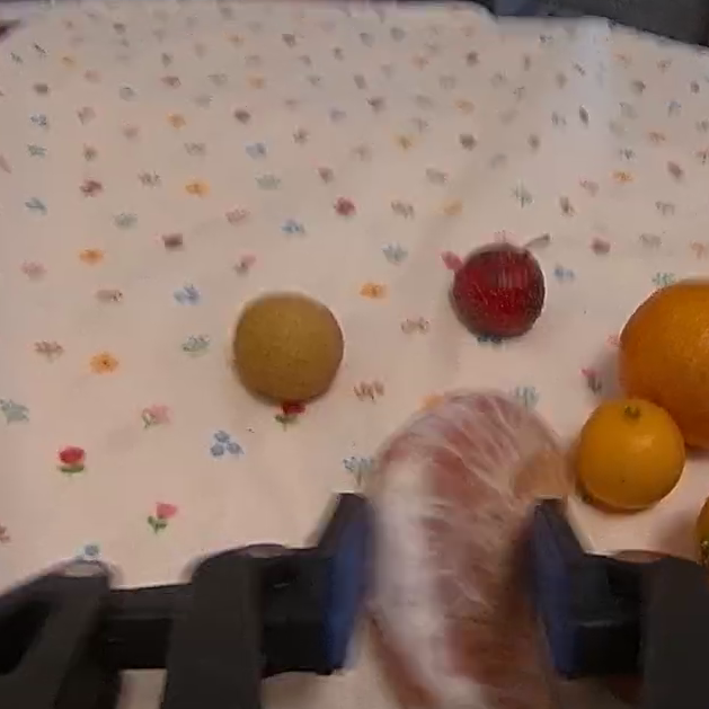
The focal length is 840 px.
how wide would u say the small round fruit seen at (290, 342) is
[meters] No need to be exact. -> Close to 0.03 m.
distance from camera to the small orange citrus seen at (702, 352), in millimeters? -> Close to 191 mm.
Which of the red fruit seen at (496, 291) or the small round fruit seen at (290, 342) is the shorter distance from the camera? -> The small round fruit, I think.
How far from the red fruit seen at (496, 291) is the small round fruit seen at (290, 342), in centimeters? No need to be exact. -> Somewhere around 6 cm.
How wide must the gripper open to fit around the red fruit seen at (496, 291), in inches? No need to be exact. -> Around 1 in across.
